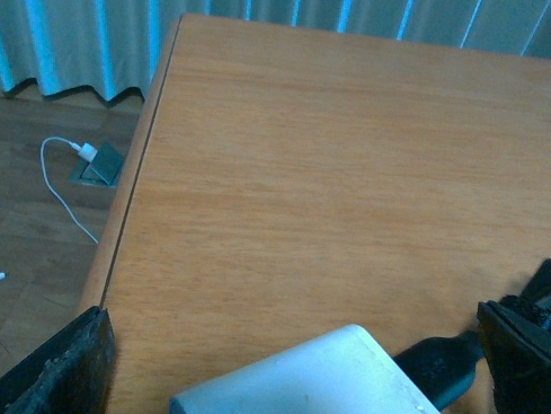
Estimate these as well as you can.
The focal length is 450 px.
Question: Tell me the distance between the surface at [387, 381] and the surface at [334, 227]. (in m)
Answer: about 0.084 m

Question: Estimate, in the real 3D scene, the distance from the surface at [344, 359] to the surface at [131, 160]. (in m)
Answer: about 0.140 m

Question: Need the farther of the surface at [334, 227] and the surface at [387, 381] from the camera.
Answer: the surface at [334, 227]

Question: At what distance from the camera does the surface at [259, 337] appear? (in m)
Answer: about 0.127 m

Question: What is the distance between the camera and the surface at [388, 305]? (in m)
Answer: about 0.147 m

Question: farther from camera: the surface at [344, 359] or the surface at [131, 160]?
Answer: the surface at [131, 160]

